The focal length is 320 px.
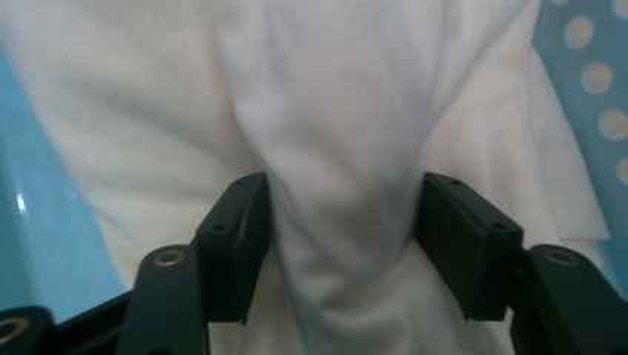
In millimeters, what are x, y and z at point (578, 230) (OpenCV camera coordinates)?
(75, 15, 91)

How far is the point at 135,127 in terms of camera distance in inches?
3.68

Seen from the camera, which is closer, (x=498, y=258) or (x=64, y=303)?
(x=498, y=258)

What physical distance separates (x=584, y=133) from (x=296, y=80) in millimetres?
96

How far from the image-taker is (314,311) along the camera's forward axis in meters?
0.090

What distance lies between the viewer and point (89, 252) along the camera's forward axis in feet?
0.368

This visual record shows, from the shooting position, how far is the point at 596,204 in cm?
9.7

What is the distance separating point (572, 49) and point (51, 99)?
0.522 ft

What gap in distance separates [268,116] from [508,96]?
6.9 cm

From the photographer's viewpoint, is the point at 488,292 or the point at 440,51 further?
the point at 440,51

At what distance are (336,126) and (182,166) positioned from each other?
47 millimetres

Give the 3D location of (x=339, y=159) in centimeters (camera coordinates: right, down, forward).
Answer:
(0.7, -0.5, 8.7)

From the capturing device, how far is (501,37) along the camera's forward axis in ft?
0.303

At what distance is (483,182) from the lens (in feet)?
0.302

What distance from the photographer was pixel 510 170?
91 millimetres

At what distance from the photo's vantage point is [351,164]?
0.086m

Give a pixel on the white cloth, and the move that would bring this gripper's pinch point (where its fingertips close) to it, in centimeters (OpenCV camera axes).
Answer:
(333, 111), offset (-0.4, -2.5, -2.8)

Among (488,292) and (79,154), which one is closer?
(488,292)
